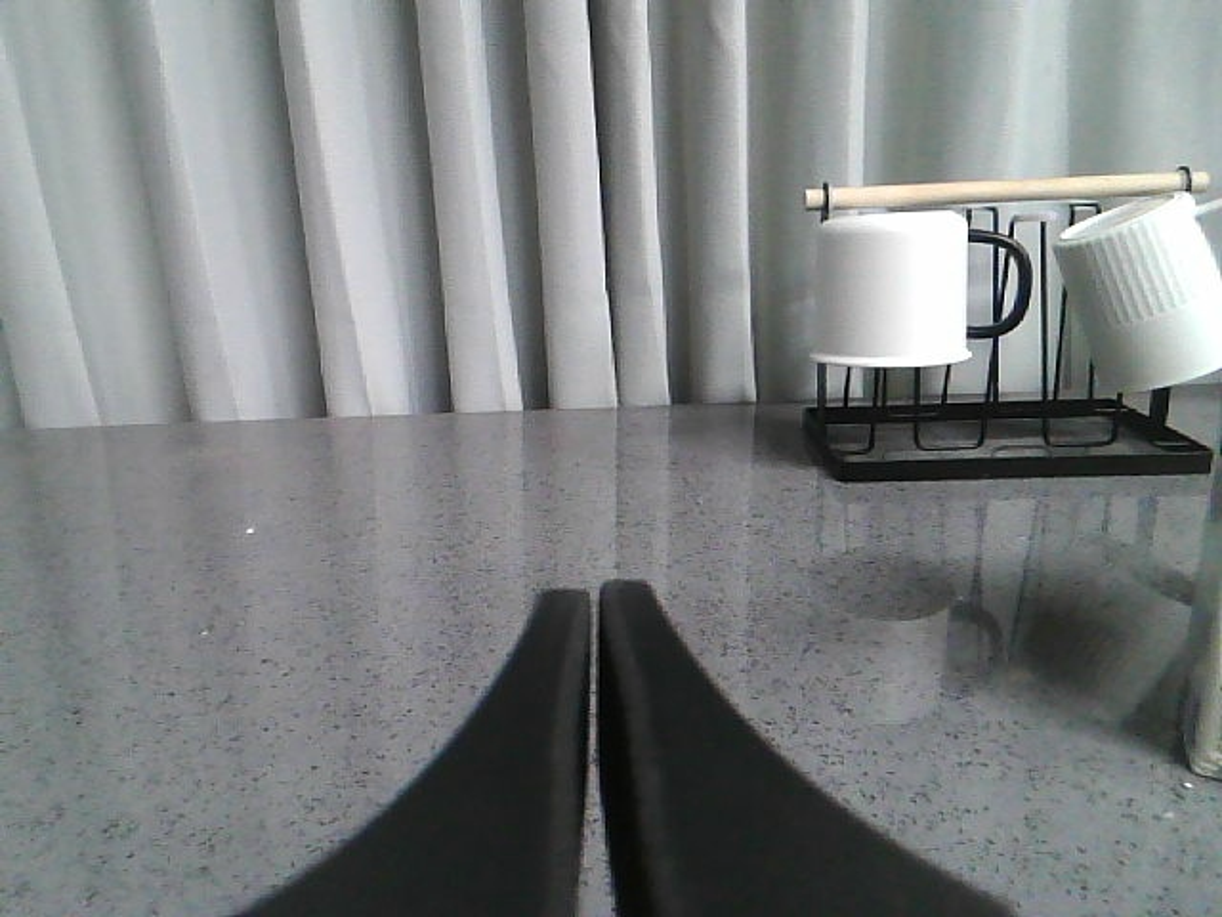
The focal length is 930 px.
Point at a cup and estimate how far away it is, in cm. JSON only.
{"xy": [888, 268], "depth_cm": 54.3}
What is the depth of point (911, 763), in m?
0.323
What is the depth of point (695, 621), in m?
0.426
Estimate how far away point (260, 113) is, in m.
0.753
